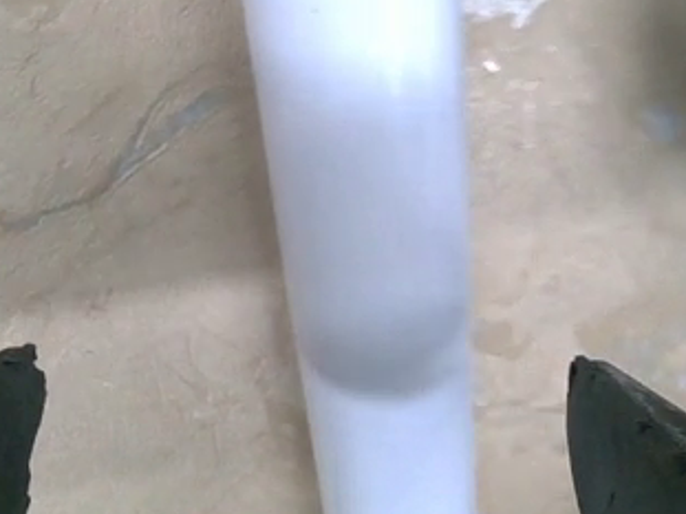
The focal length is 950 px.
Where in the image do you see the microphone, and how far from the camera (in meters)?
[356, 124], 0.145 meters

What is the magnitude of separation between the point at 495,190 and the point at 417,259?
4.2 cm

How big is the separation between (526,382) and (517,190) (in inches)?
1.85

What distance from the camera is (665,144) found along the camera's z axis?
19.8 centimetres

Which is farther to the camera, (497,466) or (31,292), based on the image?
(497,466)

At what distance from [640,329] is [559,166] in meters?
0.05

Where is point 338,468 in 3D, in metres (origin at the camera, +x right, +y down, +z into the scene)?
(-0.001, 0.040, 0.181)

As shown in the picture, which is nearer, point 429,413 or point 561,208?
point 429,413

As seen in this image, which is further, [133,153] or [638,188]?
[638,188]

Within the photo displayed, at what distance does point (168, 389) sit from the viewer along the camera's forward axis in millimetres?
193

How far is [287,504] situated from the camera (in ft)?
0.69

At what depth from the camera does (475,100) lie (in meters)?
0.18

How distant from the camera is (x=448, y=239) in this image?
0.523ft

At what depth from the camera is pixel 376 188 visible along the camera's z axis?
0.492 ft

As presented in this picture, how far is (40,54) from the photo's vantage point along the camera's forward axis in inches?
6.32

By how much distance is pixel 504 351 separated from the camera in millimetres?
210

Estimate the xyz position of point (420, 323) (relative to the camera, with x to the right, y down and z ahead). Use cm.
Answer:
(1.3, 1.1, 16.3)

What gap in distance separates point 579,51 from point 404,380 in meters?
0.07
